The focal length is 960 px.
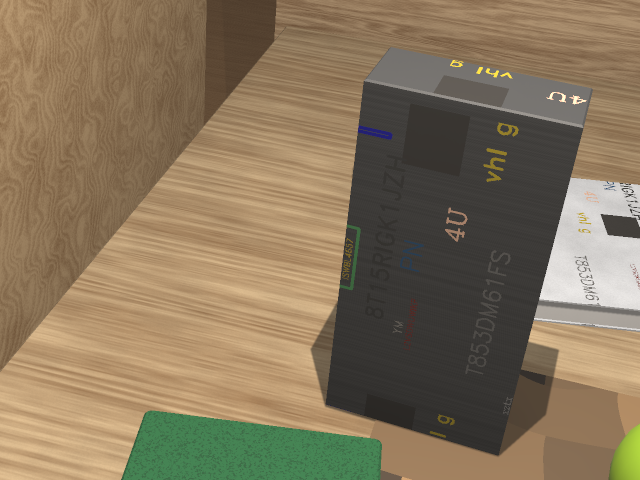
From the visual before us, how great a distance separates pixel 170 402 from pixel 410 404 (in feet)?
0.379

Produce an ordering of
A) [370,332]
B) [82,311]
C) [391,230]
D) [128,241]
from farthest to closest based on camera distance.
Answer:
1. [128,241]
2. [82,311]
3. [370,332]
4. [391,230]

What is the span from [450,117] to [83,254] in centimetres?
46.2

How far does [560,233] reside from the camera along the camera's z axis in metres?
0.600

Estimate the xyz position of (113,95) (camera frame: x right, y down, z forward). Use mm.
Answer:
(-163, -114, 759)

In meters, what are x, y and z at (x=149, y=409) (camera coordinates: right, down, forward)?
(-0.082, 0.081, 0.461)

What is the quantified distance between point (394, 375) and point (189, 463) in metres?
0.106

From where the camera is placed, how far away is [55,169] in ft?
2.250

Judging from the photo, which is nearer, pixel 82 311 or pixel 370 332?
pixel 370 332

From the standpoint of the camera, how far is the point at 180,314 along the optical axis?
524mm

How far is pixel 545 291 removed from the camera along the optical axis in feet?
1.790

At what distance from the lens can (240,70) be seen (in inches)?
98.30

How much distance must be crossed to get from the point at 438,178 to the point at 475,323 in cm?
7.1

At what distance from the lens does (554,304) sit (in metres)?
0.542

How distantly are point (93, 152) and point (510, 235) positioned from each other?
43.8 cm

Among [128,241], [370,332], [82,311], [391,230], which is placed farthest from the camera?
[128,241]

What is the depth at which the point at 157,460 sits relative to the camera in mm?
398

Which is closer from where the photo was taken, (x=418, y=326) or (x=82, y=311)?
(x=418, y=326)

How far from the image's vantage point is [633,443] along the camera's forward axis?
401mm

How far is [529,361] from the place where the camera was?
0.516m

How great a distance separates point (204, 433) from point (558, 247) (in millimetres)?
272

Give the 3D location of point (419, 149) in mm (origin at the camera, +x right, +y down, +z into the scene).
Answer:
(40, -36, 386)

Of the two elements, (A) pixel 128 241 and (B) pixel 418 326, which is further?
(A) pixel 128 241
